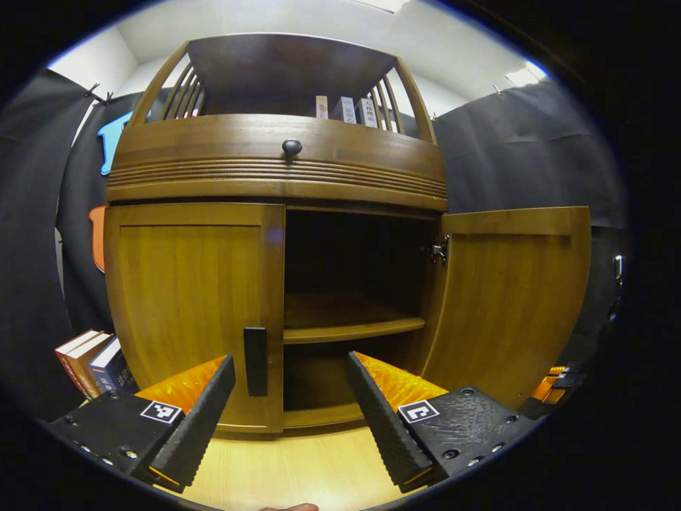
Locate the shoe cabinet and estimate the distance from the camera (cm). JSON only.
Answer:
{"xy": [278, 163], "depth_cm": 26.9}

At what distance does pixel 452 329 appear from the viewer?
0.341m

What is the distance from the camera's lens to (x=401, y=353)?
0.449 meters

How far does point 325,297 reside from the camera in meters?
0.548

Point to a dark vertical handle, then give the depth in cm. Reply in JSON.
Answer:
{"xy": [255, 360], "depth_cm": 27.1}

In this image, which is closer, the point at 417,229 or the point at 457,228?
the point at 457,228

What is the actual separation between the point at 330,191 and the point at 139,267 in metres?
0.289

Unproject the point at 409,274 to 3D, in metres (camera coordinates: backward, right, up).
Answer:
(-0.455, 0.145, -0.043)

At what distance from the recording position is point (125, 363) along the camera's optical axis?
0.257 m

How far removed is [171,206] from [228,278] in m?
0.133

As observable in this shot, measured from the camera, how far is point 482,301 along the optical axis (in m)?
0.296

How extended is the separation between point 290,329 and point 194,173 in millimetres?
303

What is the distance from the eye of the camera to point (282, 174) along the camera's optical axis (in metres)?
0.272

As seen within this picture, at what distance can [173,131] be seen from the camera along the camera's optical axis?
0.680 feet

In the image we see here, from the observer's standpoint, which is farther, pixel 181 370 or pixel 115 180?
pixel 181 370

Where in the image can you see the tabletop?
(285, 468)

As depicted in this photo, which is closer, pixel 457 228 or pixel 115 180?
pixel 115 180

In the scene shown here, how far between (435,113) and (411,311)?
1.277m

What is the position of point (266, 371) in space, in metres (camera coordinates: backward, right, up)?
(-0.277, -0.100, -0.193)

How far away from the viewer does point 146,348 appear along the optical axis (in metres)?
0.224
